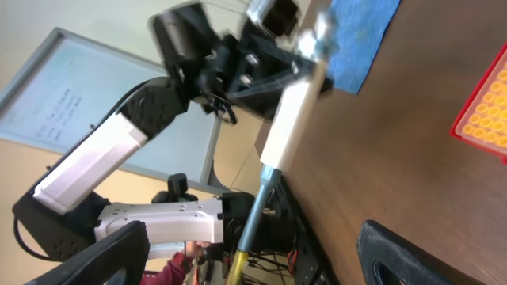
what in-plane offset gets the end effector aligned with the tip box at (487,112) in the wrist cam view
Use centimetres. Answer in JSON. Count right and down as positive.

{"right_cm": 18.0, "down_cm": -0.4}

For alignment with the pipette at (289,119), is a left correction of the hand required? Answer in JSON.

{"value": false}

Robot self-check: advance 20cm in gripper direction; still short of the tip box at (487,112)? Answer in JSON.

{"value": false}

